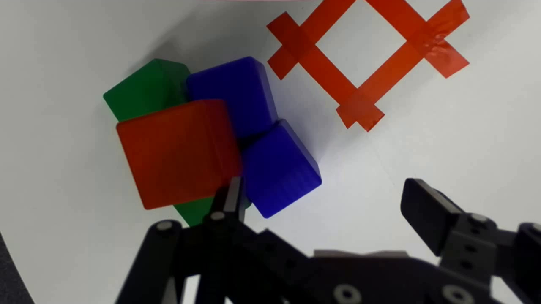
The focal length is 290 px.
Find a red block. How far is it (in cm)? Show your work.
Location: (179, 142)
Endpoints: (168, 108), (195, 199)
Size in pixels = √((195 - 168)² + (199 - 108)²) = 95 px
True size ≈ 5.0 cm
Depth = focal length · true size / size in pixels = 290 · 5.0 / 95 = 15.3 cm
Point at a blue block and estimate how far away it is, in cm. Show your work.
Location: (282, 176)
Endpoints: (255, 142), (296, 200)
Size in pixels = √((296 - 255)² + (200 - 142)²) = 71 px
True size ≈ 4.9 cm
Depth = focal length · true size / size in pixels = 290 · 4.9 / 71 = 20.0 cm
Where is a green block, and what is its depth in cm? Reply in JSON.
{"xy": [151, 91], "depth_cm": 19.5}
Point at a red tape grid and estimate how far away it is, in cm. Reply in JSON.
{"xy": [425, 34], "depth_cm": 21.4}
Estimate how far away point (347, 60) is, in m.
0.224
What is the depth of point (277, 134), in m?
0.191
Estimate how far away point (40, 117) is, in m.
0.265
